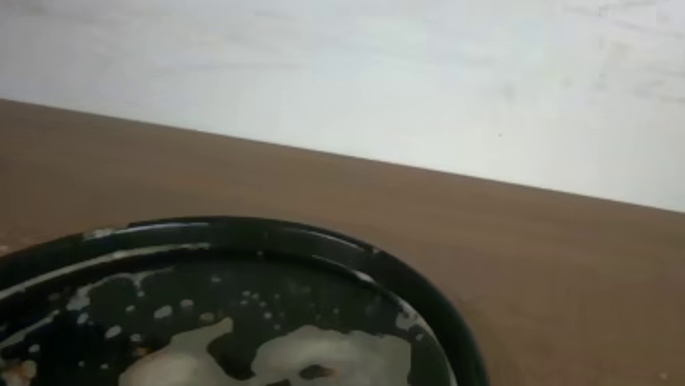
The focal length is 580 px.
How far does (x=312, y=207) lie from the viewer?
56.2 centimetres

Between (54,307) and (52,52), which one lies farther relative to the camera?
(52,52)

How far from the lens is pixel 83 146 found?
69.6 centimetres

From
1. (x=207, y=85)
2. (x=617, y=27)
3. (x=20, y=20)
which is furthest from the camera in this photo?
(x=20, y=20)

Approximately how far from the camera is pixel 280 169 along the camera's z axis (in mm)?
642

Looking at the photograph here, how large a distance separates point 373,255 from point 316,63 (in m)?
0.284

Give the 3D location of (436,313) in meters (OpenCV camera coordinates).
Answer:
(0.064, 0.081, 0.383)

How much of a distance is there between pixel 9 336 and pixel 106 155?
0.313 m

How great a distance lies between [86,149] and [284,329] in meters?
0.404

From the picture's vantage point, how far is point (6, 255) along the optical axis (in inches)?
19.10

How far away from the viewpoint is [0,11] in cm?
78.3

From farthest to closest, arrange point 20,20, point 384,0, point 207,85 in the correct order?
point 20,20
point 207,85
point 384,0

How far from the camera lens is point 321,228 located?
1.720ft

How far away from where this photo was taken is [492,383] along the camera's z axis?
1.133ft

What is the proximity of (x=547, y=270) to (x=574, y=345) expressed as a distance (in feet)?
0.313

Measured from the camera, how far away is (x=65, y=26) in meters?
0.755

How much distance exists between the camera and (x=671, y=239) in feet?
1.655

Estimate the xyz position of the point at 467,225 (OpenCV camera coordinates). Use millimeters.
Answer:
(116, 30, 529)

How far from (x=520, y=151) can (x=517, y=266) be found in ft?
0.574

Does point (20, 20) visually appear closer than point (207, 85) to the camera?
No

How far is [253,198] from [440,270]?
207 mm

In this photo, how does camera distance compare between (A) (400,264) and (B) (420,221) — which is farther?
(B) (420,221)

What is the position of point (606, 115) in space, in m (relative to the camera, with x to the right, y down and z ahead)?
(0.263, -0.077, 0.553)
